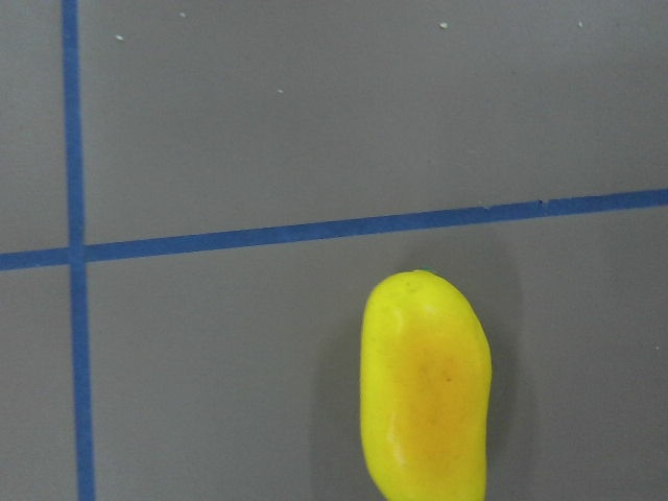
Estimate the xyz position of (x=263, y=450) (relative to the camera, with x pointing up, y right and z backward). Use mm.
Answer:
(-112, -40, -275)

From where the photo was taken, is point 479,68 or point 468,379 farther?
point 479,68

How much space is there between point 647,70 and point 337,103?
0.182 metres

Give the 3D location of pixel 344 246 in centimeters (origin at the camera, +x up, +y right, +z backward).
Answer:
(0.3, 0.6, -28.1)

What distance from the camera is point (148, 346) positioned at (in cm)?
28.1

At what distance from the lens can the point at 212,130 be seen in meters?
0.287

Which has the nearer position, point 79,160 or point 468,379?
point 468,379

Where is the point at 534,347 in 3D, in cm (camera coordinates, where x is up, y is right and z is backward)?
(-5.3, 11.4, -27.4)

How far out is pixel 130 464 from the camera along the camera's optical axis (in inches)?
10.91

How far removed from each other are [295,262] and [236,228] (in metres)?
0.040

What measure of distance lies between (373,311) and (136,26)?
224mm

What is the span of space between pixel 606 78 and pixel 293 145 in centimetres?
18.7

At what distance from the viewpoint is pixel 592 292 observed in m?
0.275

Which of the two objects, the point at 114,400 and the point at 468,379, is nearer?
the point at 468,379

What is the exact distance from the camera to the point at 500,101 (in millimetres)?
283

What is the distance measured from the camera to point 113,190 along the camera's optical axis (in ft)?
0.943

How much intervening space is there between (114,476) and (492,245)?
25.4cm

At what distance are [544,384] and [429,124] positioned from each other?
162 millimetres

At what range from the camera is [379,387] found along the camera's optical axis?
0.230m

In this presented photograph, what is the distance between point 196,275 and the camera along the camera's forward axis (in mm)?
283

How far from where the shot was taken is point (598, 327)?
0.273 m
